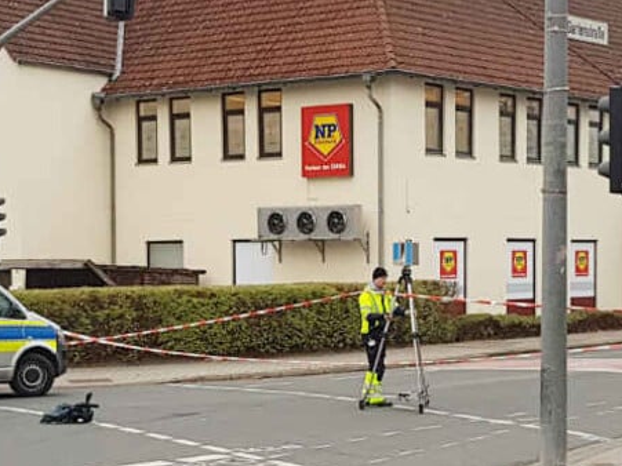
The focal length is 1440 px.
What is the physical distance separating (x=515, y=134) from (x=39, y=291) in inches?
613

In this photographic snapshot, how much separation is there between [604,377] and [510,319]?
10384 millimetres

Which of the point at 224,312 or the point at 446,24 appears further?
the point at 446,24

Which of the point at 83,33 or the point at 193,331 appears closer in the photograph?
the point at 193,331

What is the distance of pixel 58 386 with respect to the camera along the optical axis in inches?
886

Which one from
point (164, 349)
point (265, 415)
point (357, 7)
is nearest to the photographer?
point (265, 415)

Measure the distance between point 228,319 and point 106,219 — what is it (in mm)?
11015

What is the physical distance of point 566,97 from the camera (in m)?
10.2

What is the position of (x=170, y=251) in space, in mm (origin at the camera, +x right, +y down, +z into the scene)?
(-3595, 474, 36642)

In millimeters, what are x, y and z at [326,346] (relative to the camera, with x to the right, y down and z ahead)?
(312, 2336, 29484)

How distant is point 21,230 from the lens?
35.5 meters

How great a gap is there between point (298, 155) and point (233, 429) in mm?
18548

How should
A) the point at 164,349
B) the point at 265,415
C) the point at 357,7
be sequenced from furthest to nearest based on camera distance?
the point at 357,7 → the point at 164,349 → the point at 265,415

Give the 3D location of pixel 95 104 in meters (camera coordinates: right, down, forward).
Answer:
(-5.63, -3.38, 37.61)

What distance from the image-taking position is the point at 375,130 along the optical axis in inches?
1296

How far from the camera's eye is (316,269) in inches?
1327

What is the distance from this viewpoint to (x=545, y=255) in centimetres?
1008

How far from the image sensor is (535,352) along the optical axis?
30.2 m

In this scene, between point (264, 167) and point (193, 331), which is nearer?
point (193, 331)

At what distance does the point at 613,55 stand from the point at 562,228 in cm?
3496

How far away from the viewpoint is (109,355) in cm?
2631

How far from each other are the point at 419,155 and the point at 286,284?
559cm

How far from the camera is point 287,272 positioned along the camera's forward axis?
34288 millimetres
